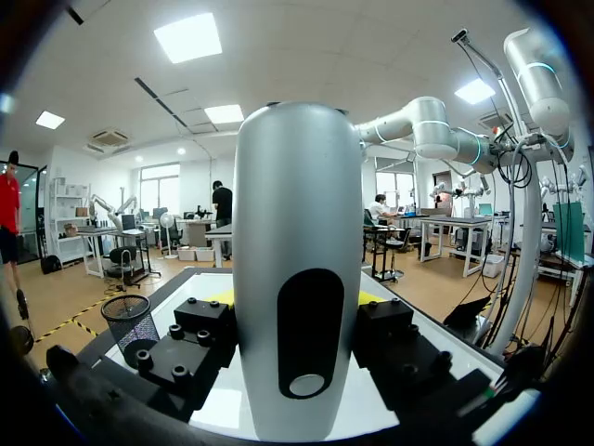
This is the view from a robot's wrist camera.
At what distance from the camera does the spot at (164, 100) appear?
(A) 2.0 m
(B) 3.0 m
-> (A) 2.0 m
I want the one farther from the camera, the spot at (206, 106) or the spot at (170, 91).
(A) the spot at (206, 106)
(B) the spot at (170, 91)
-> (A) the spot at (206, 106)
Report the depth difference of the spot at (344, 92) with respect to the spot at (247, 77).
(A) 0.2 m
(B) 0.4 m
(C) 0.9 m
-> (B) 0.4 m
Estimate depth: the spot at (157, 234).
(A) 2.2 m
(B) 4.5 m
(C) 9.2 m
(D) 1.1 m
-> (B) 4.5 m
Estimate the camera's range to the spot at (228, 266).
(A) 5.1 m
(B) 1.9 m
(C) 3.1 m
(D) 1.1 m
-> (C) 3.1 m
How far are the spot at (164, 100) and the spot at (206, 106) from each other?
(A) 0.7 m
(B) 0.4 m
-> (A) 0.7 m
